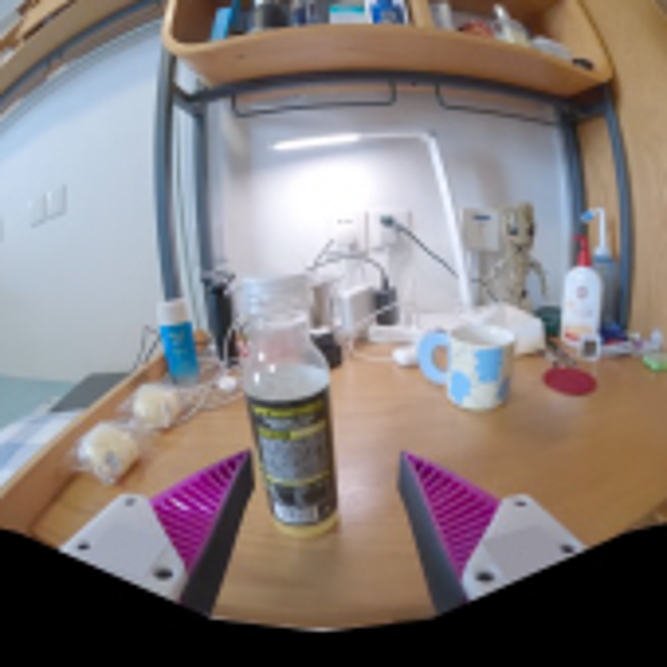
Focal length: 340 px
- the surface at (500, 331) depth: 0.39 metres
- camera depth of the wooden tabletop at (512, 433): 0.32 metres
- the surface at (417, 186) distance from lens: 0.66 metres
